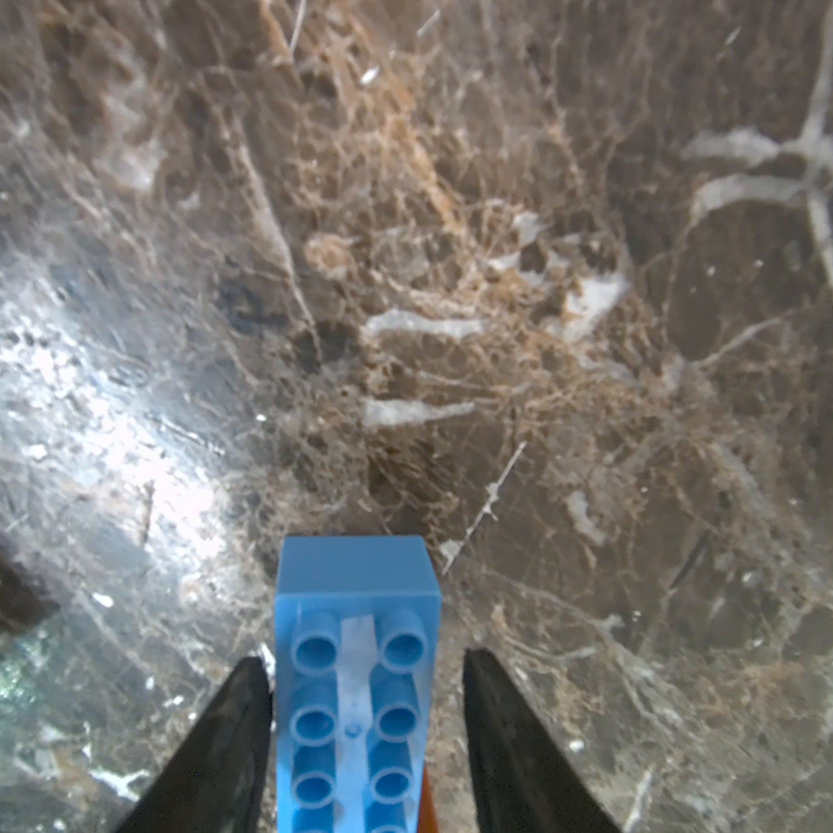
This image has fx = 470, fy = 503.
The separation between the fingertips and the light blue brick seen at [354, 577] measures 2.2 cm.
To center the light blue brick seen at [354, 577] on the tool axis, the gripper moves 0.3 cm to the left and 2.1 cm up.
